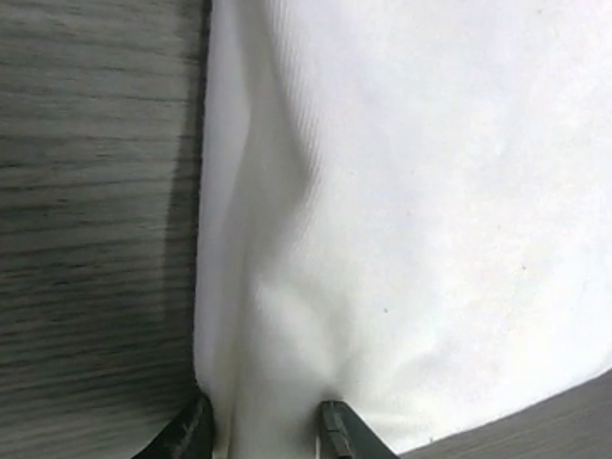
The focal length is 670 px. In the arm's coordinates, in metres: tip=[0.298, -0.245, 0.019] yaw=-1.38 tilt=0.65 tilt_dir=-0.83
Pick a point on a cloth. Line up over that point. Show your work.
Cloth: pixel (493, 136)
Spot straight below the gripper: (267, 410)
Error right in the picture ≈ 0.051 m
Error up in the picture ≈ 0.055 m
Picture right, in the arm's axes = (cos(yaw), sin(yaw)) = (cos(-1.38), sin(-1.38)) = (0.190, -0.982)
Picture up, in the arm's axes = (-sin(yaw), cos(yaw)) = (0.982, 0.190)
Move = error right × picture right + error up × picture up = 0.051 × (0.190, -0.982) + 0.055 × (0.982, 0.190) = (0.064, -0.040) m
Target = tip + move = (0.298, -0.245) + (0.064, -0.040) = (0.362, -0.285) m
Distance to move = √(0.064² + (-0.040)²) = 0.075 m
Already lined up (within 0.02 m)? 0.075 ≥ 0.02, so no
